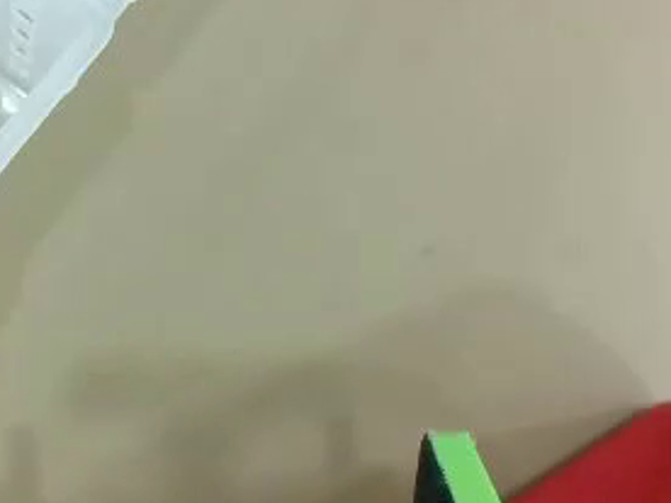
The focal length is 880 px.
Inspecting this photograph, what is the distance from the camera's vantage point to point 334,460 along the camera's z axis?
271 millimetres

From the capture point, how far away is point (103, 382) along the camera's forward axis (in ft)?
0.822

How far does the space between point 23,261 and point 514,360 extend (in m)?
0.163

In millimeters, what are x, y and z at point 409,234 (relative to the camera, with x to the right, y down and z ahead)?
(24, -5, 287)

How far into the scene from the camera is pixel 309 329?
0.273 m

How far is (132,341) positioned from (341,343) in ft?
0.213

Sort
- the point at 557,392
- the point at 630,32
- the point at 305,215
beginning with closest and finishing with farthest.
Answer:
the point at 305,215, the point at 557,392, the point at 630,32

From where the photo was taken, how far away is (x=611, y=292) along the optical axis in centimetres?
31.2

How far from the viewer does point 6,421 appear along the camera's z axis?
0.240 m

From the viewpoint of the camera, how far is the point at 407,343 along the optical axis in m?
0.283

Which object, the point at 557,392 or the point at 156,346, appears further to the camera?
the point at 557,392

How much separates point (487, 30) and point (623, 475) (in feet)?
0.515

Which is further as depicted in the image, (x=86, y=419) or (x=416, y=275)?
(x=416, y=275)

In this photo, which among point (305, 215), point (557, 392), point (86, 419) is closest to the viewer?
point (86, 419)

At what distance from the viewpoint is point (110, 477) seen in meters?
0.248

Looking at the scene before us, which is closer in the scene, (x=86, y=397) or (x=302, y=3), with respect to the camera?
(x=86, y=397)

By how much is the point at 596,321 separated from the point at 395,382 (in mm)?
81

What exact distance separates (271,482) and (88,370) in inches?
2.57

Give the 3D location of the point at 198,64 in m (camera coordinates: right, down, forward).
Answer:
(-0.042, -0.058, 0.269)

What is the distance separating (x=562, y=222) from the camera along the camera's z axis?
30.7 cm

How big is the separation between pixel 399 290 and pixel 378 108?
2.34 inches

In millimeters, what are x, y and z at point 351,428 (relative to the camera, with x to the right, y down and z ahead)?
(6, 55, 274)

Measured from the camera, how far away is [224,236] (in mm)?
267
